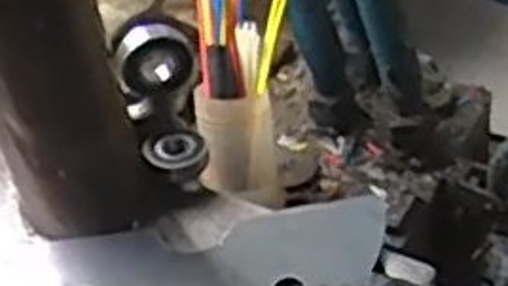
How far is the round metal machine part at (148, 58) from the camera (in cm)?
57.1
